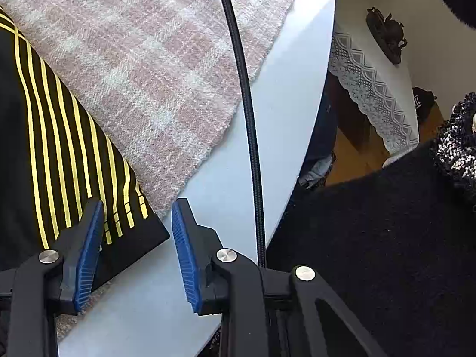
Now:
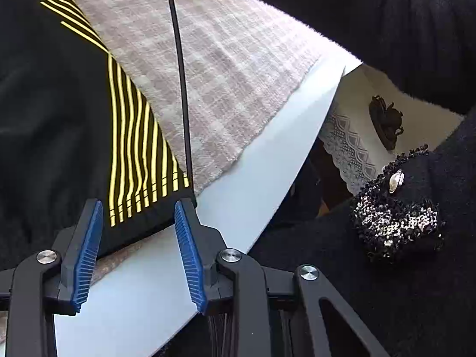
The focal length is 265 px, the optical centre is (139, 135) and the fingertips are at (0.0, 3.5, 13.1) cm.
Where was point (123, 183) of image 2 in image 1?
[53, 208]
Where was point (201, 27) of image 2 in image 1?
out of view
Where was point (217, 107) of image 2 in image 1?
[188, 53]
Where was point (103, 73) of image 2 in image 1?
[10, 58]
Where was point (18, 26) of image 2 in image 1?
out of view
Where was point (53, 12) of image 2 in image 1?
out of view
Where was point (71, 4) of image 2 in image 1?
out of view
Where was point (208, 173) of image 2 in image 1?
[190, 156]
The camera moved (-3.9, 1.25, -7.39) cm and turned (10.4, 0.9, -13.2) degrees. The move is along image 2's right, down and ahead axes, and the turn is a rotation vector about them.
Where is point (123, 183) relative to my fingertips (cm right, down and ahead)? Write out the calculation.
In image 1: (53, 208)
Lens distortion: small
Corrected for the turn = (53, 208) rotated by (-10.4, -0.9, 13.2) degrees = (22, 239)
Shift in x = 22 - 123 = -101 px
Pixels from centre = 22 - 139 = -117 px
Depth = (focal length * move right - pixels from centre * move ahead) / shift = (265 * (-3.9) - (-117) * (-7.39)) / (-101) = (-1033.5 - 864.63) / (-101) = -1898.13 / (-101) = 18.8 cm
Right of the camera = (x - centre x) * depth / focal length = (123 - 139) * 18.8 / 265 = -1.1 cm
Down from the camera = (y - centre y) * depth / focal length = (183 - 135) * 18.8 / 265 = 3.4 cm
Offset = (right, down, depth) - fingertips = (-1.1, 3.4, 18.8) - (0.0, 3.5, 13.1) = (-1.1, -0.1, 5.7) cm
Between the fingers? no
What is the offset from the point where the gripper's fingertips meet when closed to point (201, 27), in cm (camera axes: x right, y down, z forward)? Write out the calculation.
In image 1: out of view, so can't triangulate
Estimated depth ≈ 31.2 cm
Right of the camera ≈ 7.8 cm
Down from the camera ≈ -13.8 cm
Offset = (right, down, depth) - fingertips = (7.8, -13.8, 31.2) - (0.0, 3.5, 13.1) = (7.8, -17.3, 18.1) cm
Between the fingers? no
